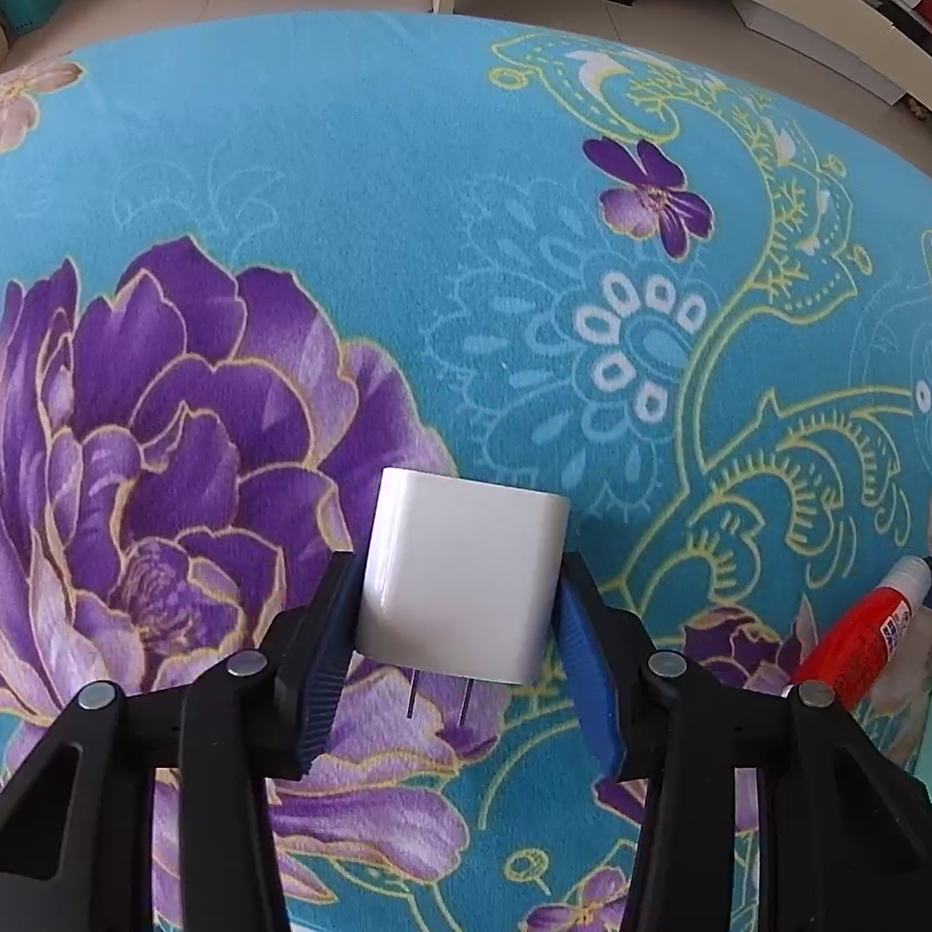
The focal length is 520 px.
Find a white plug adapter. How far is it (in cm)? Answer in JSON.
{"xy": [462, 559], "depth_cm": 10.3}
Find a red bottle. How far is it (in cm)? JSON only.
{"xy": [857, 647], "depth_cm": 10.5}
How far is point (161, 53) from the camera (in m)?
0.141
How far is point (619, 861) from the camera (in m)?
0.116
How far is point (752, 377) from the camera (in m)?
0.145
